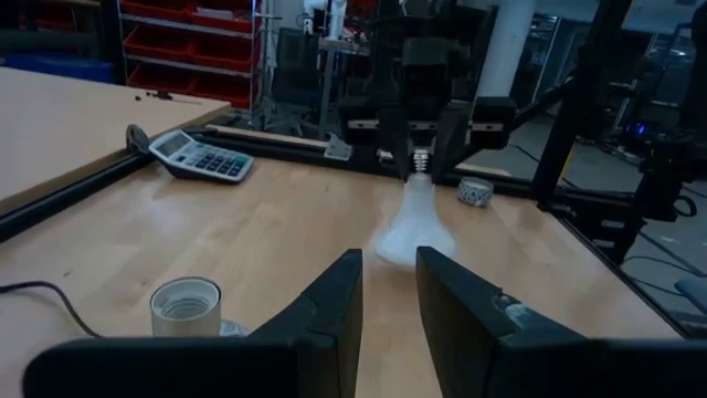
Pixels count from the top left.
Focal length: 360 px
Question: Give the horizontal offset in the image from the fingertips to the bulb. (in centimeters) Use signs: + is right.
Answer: 5.3

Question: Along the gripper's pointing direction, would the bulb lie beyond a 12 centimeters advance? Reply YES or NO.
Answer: YES

